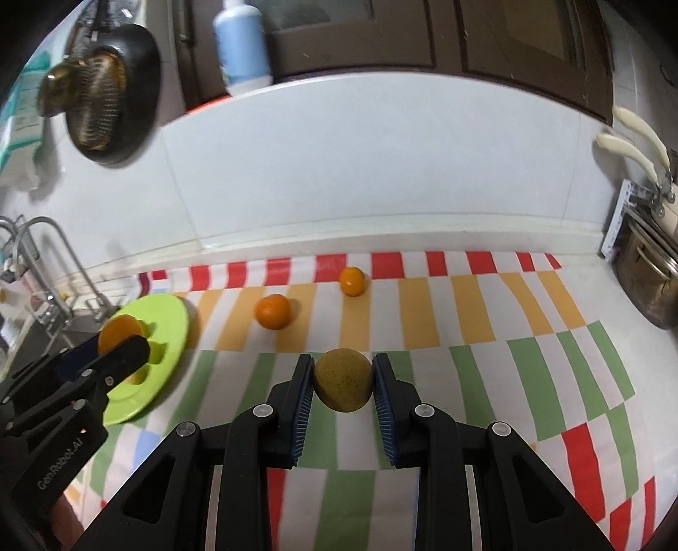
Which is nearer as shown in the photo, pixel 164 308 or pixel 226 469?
pixel 226 469

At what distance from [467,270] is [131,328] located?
0.363 m

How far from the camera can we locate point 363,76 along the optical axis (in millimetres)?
212

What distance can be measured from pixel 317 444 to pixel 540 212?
16.72 inches

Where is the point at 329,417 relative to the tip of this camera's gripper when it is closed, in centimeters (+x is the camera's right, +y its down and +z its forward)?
(-1.2, 7.0, 7.5)

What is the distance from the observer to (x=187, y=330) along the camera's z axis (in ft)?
0.982

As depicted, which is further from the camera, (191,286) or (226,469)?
(191,286)

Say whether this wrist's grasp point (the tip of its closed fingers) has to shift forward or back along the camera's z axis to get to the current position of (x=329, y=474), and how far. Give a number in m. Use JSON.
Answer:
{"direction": "forward", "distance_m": 0.038}

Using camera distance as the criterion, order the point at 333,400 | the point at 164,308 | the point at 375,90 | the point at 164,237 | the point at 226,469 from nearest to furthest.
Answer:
the point at 226,469
the point at 333,400
the point at 375,90
the point at 164,308
the point at 164,237

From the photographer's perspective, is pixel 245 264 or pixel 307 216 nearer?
pixel 307 216

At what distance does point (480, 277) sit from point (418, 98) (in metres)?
0.237

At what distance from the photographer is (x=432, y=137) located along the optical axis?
0.843 ft

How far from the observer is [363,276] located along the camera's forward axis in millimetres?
306

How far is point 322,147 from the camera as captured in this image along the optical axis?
10.73 inches

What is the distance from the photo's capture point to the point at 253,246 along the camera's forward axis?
0.351m

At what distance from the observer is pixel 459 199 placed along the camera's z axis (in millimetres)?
310

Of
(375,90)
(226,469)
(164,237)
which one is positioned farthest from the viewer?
(164,237)

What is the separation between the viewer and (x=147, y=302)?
1.070ft

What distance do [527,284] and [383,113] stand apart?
0.283 meters

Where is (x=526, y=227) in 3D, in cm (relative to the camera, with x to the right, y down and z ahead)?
(27.5, -9.7, 31.4)

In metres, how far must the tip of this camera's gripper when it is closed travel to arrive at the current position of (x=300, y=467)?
0.116

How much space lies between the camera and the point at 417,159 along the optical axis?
27.8 centimetres

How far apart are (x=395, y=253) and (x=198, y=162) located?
0.296m

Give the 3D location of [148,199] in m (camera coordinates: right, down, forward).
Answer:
(-0.302, -0.144, 0.304)

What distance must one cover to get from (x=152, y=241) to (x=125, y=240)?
0.074 m

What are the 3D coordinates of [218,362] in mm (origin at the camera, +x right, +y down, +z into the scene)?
(-138, 77, 258)

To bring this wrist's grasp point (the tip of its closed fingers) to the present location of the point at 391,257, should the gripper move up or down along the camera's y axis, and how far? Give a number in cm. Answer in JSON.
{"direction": "up", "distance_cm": 8.2}
